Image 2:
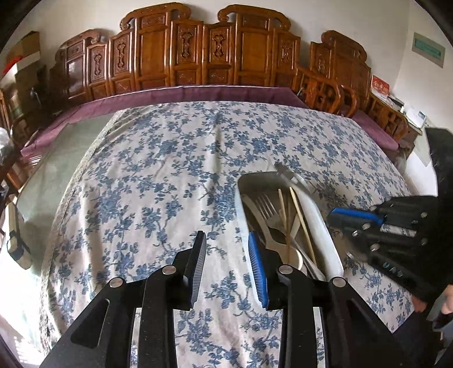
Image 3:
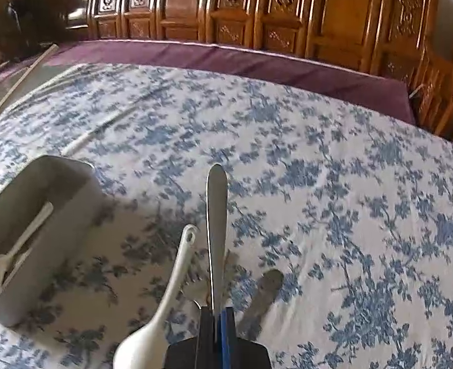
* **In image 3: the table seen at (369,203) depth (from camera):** 38.4 centimetres
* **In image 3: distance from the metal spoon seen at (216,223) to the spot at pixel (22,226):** 32.8 centimetres
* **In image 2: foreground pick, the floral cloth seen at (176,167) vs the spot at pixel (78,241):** the spot at pixel (78,241)
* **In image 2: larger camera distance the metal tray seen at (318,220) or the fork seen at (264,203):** the fork
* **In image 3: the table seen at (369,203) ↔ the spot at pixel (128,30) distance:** 149.0 centimetres
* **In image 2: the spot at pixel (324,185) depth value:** 36.6 centimetres
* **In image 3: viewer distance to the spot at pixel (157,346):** 22.0 centimetres
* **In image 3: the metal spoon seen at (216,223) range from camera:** 14.9 centimetres
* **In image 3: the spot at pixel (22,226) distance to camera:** 34.3 centimetres
